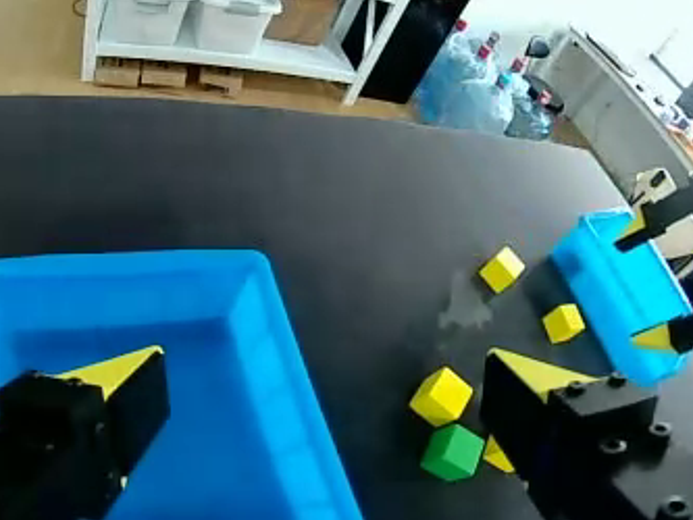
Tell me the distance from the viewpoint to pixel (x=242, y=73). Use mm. 1555 millimeters.
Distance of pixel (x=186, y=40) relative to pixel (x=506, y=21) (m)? 1.943 meters.
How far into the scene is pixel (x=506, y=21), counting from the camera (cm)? 226.9 centimeters.
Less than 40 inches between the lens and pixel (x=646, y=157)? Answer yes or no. No.
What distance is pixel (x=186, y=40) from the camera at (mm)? 1353 millimeters.
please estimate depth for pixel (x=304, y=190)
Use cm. 40.2 centimeters.
